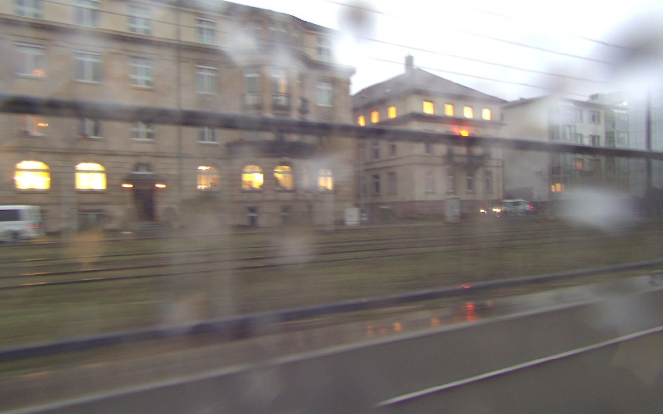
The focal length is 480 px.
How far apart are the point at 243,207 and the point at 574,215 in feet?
8.22

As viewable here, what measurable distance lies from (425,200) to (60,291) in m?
46.0

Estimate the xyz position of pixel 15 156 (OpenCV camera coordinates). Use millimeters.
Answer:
(-20669, -3162, 30596)

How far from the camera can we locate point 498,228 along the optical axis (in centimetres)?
304

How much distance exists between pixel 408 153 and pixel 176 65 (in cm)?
4663

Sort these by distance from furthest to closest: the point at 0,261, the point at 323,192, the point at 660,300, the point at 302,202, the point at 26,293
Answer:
the point at 323,192 > the point at 302,202 > the point at 0,261 > the point at 26,293 > the point at 660,300

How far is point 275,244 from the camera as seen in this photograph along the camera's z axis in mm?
12099

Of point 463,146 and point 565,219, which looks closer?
point 565,219

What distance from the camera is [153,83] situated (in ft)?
10.9

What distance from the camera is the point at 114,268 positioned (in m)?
7.92

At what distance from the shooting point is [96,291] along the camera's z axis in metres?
5.73

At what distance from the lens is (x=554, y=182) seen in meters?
3.37

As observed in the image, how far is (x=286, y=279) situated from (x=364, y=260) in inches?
80.8

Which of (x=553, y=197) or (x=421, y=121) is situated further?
(x=421, y=121)

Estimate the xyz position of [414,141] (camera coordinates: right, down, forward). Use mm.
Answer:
(8248, -6253, 48839)

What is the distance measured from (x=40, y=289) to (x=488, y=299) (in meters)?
5.26

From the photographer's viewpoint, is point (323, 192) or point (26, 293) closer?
point (26, 293)

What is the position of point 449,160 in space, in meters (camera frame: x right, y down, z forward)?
(12.00, -4.52, 50.22)

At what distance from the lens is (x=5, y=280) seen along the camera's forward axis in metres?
6.62

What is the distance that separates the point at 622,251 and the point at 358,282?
2.66 m

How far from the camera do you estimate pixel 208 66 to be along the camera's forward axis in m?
3.46

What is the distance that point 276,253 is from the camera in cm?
1017

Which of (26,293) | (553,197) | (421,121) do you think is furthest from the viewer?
(421,121)
